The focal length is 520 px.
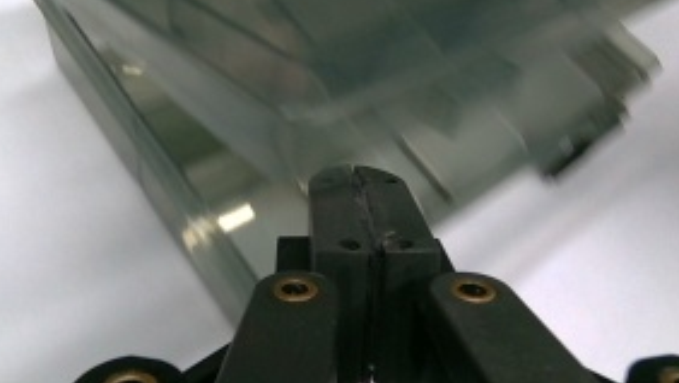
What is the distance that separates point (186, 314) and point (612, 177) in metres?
0.191

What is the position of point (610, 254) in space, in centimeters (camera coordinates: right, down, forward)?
(10.7, 2.5, 21.0)

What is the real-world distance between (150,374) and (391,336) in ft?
0.128

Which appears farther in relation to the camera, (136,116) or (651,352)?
(651,352)

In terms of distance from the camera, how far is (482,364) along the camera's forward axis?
0.200 feet

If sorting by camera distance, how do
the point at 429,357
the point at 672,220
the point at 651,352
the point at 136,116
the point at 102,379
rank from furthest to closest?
the point at 672,220 > the point at 651,352 > the point at 136,116 > the point at 429,357 > the point at 102,379

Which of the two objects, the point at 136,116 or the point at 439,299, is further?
the point at 136,116

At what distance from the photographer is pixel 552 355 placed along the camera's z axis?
2.47 inches

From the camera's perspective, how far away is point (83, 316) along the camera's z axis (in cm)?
13.8

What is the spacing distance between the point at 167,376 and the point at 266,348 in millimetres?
13

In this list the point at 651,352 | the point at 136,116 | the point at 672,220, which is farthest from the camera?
the point at 672,220

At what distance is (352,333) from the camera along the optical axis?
86 mm

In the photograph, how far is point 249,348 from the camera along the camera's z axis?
0.205 ft

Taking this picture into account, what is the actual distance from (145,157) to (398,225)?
0.254ft

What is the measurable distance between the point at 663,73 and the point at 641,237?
0.125 m

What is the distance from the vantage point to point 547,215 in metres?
0.211

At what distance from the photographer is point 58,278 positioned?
0.141 meters

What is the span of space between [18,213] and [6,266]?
1.7cm

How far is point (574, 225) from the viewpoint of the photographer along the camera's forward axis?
21.2 cm

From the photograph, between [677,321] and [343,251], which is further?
[677,321]

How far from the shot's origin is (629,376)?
0.206 feet

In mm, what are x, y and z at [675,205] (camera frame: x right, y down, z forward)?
(149, 7, 238)

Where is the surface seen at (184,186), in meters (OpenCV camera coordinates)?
(-0.037, -0.001, 0.122)
